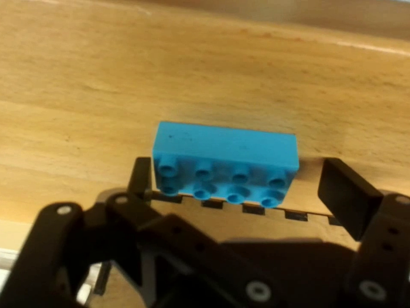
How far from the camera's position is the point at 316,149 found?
0.154 metres

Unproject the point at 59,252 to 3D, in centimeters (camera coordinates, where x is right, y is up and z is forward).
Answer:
(-4.0, -2.7, 8.4)

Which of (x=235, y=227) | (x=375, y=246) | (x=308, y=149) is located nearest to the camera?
(x=375, y=246)

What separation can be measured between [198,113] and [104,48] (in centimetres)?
4.8

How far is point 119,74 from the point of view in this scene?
5.13 inches

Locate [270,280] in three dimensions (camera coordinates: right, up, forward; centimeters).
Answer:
(1.4, -2.8, 7.1)

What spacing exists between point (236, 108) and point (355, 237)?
0.073 meters

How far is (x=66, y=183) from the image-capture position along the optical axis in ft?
0.660

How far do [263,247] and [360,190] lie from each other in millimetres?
61

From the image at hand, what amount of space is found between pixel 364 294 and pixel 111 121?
0.124m

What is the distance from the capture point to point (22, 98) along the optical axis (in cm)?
14.6

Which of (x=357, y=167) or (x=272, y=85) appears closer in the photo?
(x=272, y=85)

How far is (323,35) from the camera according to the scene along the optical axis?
112mm

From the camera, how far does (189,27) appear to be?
0.367 feet

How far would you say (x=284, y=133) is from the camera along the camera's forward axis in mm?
148

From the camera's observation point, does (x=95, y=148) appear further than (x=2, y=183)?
No

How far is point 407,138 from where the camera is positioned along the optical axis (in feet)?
0.471
